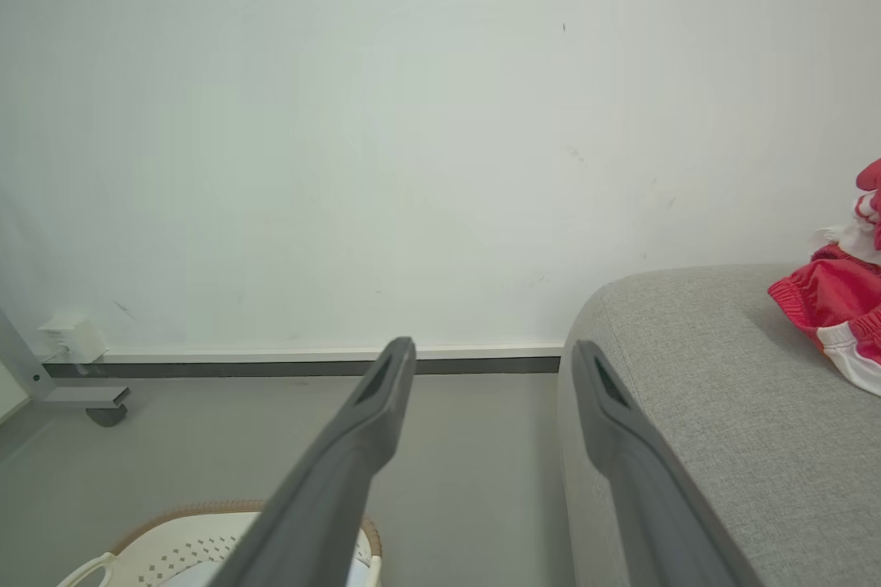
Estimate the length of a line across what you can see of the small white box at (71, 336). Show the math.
Actual size ≈ 11.4 cm
Edges: (59, 314), (87, 363)
Apparent size = sqrt((87 - 59)^2 + (363 - 314)^2) = 56 px
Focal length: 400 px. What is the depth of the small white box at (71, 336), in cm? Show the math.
Distance = focal length * actual size / apparent size = 400 * 11.4 / 56 = 81.4 cm
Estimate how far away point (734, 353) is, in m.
0.304
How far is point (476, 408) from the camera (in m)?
0.764
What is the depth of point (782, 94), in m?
0.549
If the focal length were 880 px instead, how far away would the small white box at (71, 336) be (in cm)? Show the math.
Distance = focal length * actual size / apparent size = 880 * 11.4 / 56 = 179.1 cm
